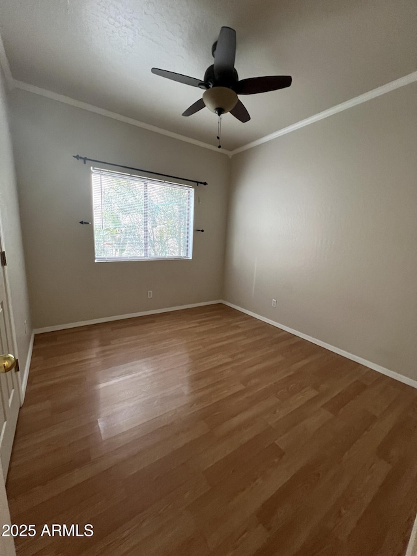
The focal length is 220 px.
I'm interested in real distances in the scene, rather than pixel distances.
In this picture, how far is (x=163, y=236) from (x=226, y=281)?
148cm

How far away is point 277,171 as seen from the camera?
3.11 m

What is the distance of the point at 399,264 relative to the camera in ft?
6.75

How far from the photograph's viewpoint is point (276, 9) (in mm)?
1432

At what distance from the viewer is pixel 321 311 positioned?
269 cm

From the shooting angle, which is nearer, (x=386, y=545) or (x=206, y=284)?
(x=386, y=545)

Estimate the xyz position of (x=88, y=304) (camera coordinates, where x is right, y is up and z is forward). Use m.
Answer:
(-1.65, -0.36, 2.97)

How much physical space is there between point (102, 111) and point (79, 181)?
923 mm

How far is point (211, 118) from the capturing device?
2754 mm

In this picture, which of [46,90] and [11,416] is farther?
[46,90]

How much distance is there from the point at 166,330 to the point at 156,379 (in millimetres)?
1036

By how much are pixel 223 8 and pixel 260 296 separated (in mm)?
3029

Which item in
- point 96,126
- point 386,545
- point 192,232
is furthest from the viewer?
point 192,232

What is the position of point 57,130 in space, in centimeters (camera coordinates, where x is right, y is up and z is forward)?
(-174, 170, 249)

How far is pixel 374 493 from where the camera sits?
114 centimetres

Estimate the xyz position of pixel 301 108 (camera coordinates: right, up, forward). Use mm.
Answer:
(1063, 1927, 2453)

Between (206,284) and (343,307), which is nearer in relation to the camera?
(343,307)

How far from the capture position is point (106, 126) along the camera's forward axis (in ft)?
9.05

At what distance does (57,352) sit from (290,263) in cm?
302

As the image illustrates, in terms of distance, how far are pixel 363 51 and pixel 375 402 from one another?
2811 millimetres

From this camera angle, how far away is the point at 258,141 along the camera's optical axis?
3312mm

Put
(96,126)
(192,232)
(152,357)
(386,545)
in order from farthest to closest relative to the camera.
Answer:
1. (192,232)
2. (96,126)
3. (152,357)
4. (386,545)

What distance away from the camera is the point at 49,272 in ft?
8.72
